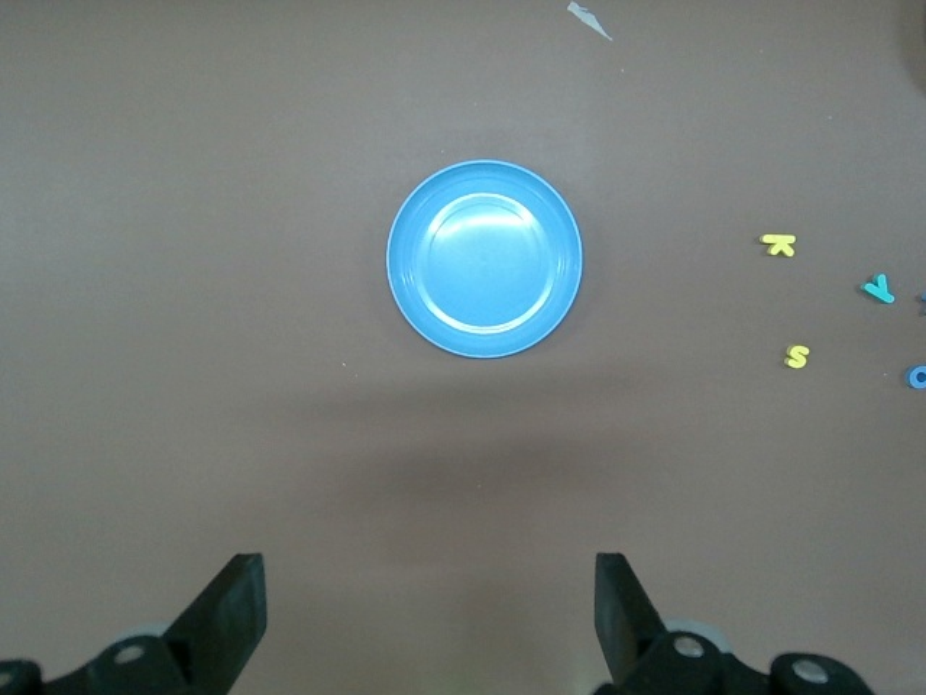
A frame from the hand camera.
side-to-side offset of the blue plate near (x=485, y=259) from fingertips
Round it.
Right 1 inch
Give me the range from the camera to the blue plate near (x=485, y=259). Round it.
23 inches
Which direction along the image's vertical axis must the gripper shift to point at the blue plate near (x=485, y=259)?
Up
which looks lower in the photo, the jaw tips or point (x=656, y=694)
Point (x=656, y=694)
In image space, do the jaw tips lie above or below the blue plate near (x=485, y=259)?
Below
